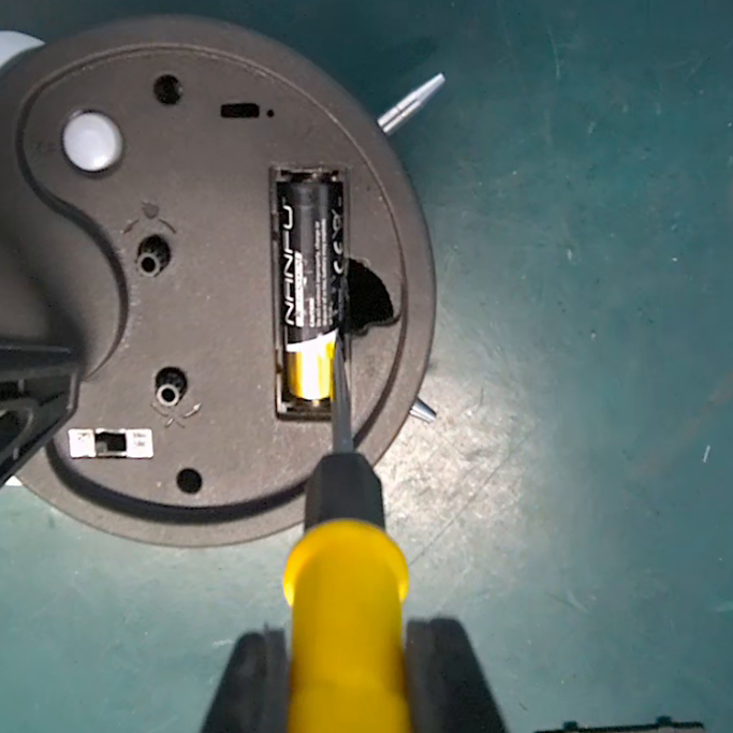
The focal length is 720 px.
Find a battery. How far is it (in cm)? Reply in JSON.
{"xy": [311, 190], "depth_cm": 15.8}
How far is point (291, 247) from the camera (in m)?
0.161
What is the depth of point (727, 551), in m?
0.228
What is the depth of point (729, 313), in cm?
21.2
